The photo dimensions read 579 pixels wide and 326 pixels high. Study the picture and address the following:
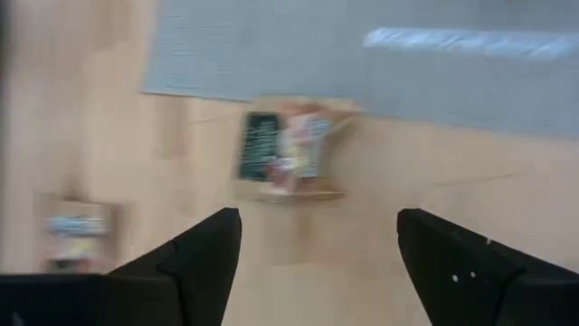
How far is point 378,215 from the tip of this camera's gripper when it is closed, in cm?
6.4

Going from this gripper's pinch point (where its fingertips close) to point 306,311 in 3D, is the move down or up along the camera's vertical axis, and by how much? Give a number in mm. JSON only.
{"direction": "down", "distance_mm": 64}

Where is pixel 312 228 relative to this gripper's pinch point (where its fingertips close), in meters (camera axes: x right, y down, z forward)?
(0.001, 0.019, 0.060)

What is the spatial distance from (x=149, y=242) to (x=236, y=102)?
0.111 metres

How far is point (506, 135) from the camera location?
149 millimetres

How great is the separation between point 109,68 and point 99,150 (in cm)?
6.7

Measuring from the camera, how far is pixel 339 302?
0.159 meters

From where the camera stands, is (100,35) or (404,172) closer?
(404,172)

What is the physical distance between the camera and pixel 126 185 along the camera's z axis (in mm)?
210

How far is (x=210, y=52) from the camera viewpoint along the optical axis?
20.6 cm

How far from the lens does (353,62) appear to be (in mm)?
176

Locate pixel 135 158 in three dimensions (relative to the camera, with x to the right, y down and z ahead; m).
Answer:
(-0.114, -0.005, 0.211)

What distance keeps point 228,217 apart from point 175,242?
2.0 centimetres

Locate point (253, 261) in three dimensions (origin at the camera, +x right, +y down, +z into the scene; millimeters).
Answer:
(-23, 58, 176)

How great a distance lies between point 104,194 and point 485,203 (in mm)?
246

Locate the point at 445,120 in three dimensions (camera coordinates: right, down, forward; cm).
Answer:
(8.3, -2.4, 15.7)

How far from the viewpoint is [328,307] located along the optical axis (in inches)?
6.30

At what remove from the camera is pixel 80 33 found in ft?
0.804

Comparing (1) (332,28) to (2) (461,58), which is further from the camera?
(1) (332,28)

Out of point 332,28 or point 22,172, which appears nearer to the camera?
point 332,28

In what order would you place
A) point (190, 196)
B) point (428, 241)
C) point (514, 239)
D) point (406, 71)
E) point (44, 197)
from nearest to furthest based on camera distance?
point (428, 241)
point (514, 239)
point (406, 71)
point (190, 196)
point (44, 197)

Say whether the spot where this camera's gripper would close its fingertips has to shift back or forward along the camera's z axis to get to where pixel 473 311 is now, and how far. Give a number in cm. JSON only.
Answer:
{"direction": "back", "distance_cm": 4.2}

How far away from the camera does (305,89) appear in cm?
18.2

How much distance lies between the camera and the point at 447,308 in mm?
76

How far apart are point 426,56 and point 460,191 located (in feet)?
0.253

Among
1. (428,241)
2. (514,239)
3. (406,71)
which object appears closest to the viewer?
(428,241)

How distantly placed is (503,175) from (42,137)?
1.079 ft
